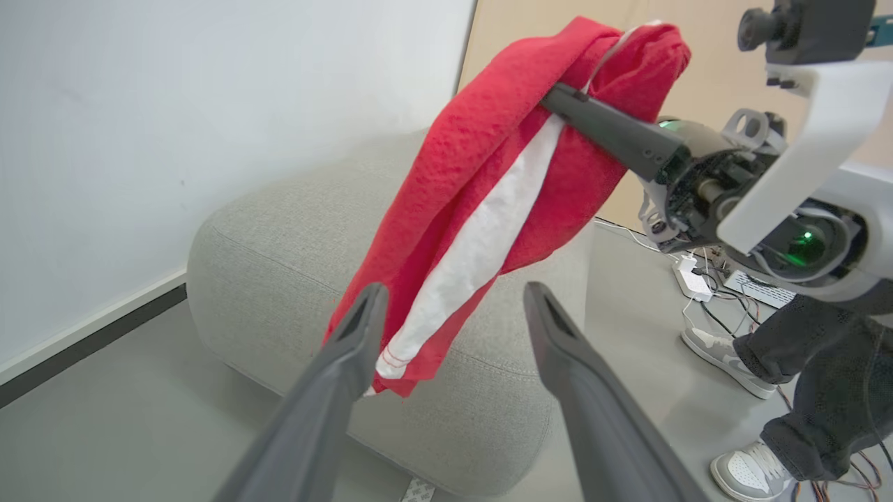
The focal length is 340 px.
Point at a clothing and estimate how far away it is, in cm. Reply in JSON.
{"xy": [510, 183], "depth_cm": 19.0}
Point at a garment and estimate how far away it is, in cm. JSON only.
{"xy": [807, 436], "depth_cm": 57.6}
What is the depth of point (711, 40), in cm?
110.0
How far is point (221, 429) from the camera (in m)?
0.539
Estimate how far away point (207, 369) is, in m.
0.616
